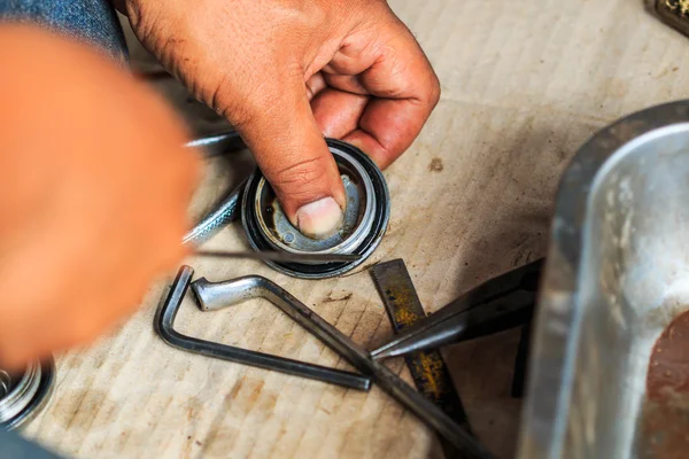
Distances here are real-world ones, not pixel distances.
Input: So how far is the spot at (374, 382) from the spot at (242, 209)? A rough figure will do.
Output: Best guess: 4 inches.
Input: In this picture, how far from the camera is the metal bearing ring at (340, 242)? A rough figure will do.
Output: It's about 17 inches away.
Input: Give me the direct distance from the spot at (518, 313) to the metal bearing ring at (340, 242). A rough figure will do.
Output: It comes to 3 inches.
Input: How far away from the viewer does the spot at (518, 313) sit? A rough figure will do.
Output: 16 inches.
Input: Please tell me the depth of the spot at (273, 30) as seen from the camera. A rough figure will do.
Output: The camera is 16 inches from the spot at (273, 30).
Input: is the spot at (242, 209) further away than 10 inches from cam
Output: Yes.
